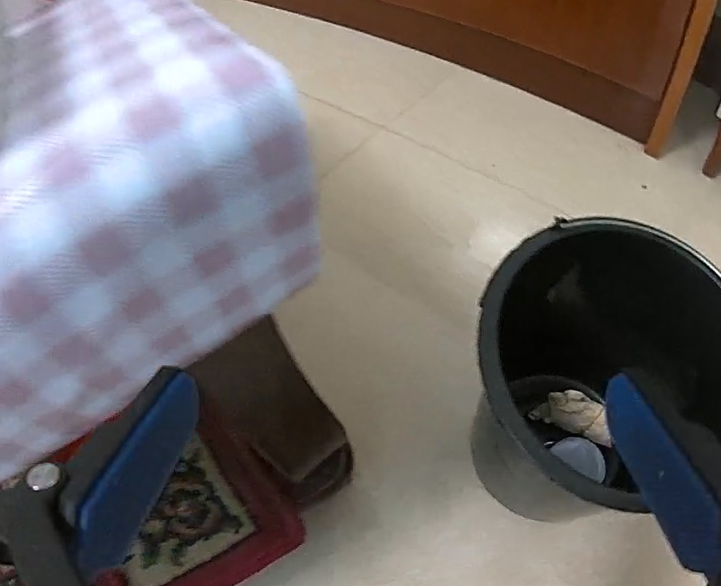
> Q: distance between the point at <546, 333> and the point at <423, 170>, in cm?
38.0
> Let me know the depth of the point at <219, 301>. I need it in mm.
178
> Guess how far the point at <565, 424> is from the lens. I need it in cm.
49.4
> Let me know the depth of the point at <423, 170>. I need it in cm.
76.3
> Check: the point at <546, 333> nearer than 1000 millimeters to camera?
yes
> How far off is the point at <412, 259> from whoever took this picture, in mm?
664
